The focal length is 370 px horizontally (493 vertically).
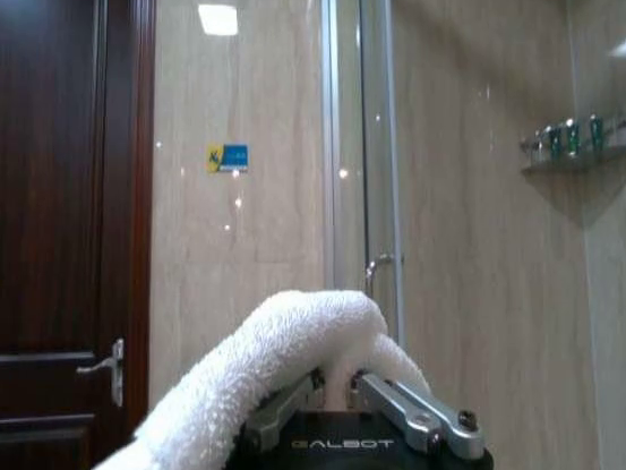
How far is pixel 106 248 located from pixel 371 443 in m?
1.170

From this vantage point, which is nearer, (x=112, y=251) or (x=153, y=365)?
(x=153, y=365)

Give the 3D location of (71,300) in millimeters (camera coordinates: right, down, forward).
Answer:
(-717, 146, 1073)

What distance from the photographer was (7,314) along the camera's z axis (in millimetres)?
1054

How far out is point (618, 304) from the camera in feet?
3.198

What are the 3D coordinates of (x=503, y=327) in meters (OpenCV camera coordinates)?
(0.547, 0.201, 1.047)

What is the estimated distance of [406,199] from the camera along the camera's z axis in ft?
3.522

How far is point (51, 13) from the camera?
1156mm

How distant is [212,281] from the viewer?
1.015 m

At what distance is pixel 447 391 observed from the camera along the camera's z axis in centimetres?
101.6

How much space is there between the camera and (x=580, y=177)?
1115 mm

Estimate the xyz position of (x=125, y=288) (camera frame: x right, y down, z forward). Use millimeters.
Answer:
(-564, 120, 1088)

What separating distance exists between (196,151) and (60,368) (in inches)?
24.46

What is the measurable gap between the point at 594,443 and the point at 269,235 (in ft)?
3.338

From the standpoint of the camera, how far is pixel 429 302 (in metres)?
1.045

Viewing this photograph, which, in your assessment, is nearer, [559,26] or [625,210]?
[625,210]

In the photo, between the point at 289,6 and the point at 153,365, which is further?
the point at 289,6

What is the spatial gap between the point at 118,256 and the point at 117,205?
0.385ft

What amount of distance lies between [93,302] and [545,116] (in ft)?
4.755

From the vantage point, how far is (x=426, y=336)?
1033 millimetres

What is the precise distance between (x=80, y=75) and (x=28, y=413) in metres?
0.774
